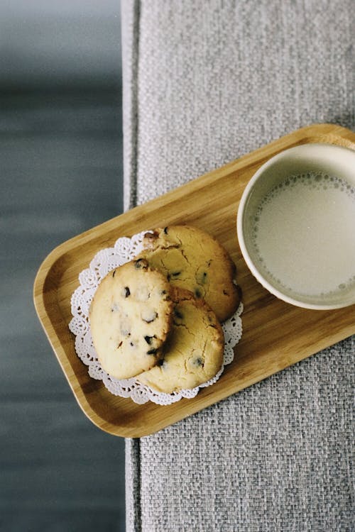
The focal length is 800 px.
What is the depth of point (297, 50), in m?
0.545
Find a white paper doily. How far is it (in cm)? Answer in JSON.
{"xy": [86, 339], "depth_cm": 50.6}
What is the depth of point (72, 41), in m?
0.657
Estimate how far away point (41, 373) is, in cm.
63.4
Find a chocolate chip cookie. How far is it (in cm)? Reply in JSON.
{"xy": [130, 318], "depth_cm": 47.5}
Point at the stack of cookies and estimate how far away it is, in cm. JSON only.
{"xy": [166, 311], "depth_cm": 45.9}
